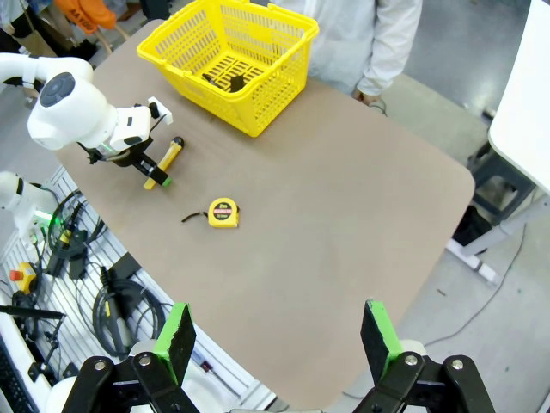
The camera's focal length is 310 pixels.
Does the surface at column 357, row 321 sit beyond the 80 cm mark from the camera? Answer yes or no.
No
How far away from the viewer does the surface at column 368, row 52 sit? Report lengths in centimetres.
About 78.1 cm
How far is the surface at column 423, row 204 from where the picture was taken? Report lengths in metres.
About 0.578 m
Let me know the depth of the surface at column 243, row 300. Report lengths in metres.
About 0.567 m
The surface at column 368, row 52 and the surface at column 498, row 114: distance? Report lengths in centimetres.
About 40.3 cm
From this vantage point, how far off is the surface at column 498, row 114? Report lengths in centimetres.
About 63.7 cm
